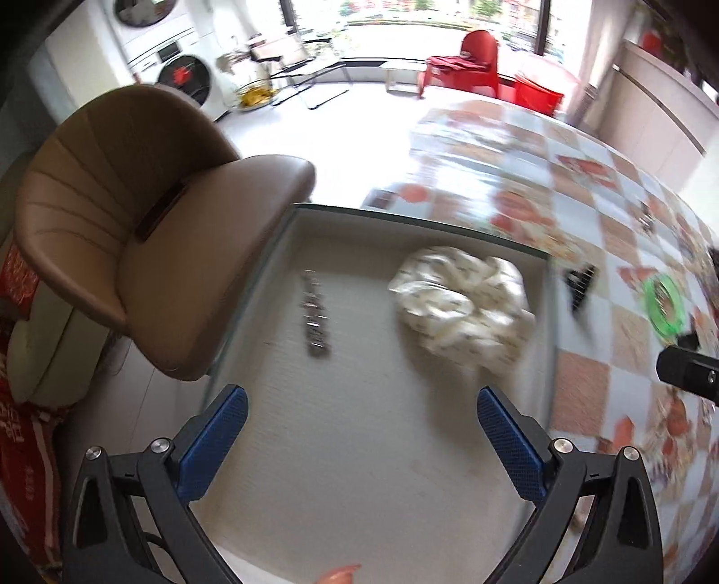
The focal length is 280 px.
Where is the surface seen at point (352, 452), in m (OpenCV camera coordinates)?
(-0.007, 0.093, 0.161)

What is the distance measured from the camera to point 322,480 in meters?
0.15

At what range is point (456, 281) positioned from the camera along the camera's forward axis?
0.585 feet

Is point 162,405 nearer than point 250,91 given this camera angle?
Yes

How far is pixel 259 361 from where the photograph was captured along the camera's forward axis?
0.19 m

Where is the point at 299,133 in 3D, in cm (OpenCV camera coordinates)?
(-35.8, -97.5, 130.9)

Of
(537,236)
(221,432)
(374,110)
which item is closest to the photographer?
(221,432)

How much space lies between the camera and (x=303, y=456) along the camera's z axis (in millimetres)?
162

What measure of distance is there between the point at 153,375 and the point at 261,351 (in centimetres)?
97.1

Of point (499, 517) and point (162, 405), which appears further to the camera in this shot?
point (162, 405)

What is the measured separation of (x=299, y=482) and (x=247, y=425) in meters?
0.06

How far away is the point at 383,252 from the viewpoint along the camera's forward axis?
0.711ft

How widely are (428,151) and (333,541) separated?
380mm

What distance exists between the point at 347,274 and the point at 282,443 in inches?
5.27

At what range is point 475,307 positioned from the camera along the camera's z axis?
0.16m

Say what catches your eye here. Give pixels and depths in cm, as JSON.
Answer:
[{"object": "silver clip", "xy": [314, 314], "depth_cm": 20.2}, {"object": "scrunchie", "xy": [463, 309], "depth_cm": 15.8}, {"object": "tray", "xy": [404, 471], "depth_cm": 15.3}]

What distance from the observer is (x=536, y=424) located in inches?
2.92

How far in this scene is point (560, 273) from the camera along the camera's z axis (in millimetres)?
203
